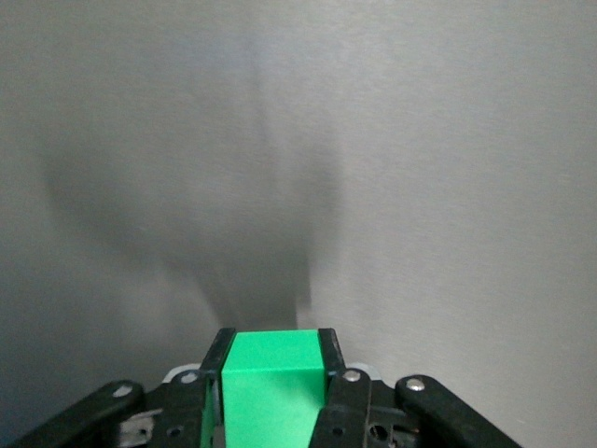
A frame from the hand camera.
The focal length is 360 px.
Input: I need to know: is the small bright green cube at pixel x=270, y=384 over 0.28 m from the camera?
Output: Nope.
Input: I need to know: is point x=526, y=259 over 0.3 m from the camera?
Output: Nope.
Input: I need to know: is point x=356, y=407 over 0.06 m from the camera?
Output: Yep.
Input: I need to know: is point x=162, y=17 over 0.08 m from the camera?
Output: Yep.
